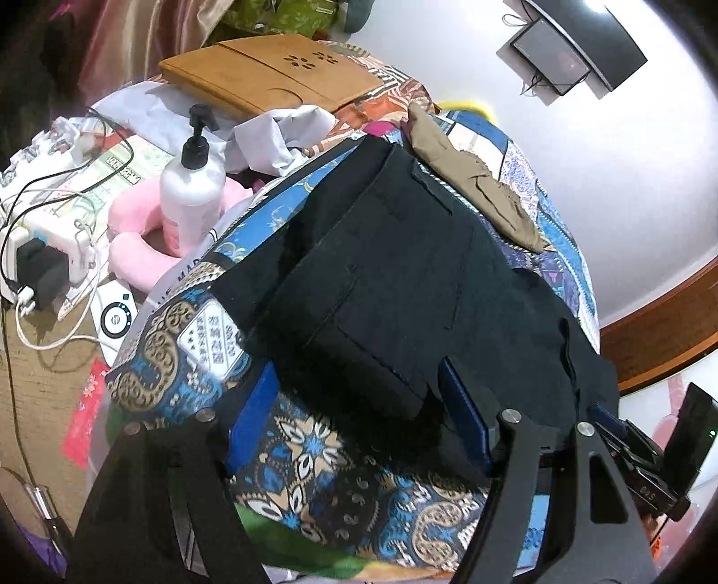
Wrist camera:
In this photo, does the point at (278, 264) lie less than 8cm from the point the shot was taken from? No
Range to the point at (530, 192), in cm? Somewhere near 66.1cm.
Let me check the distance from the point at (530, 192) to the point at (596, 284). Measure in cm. 182.3cm or so.
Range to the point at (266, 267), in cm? Maybe 12.3cm.
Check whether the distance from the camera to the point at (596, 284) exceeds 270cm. No
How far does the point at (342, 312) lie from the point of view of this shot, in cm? The camera is 11.9cm from the point at (342, 312).
